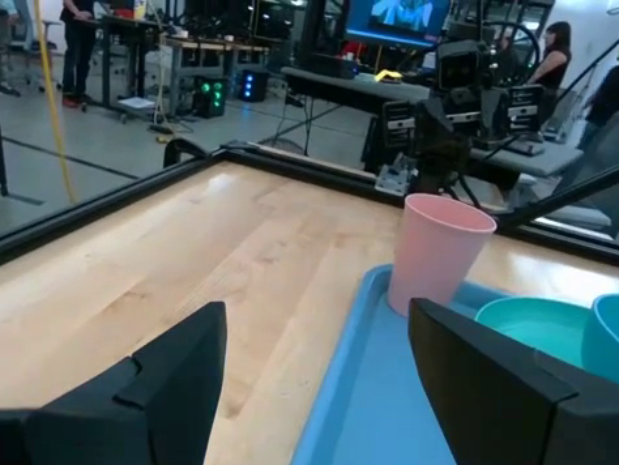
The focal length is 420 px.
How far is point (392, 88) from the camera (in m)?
1.18
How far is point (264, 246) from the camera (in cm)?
50.7
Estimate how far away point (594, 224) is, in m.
1.42
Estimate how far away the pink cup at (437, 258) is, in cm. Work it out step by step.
True size ≈ 7.0 cm
Edge pixels: (396, 250), (470, 265)
Apparent size = √((470 - 396)² + (265 - 250)²) = 76 px
Distance from the camera = focal length · true size / apparent size = 420 · 7.0 / 76 = 38.7 cm
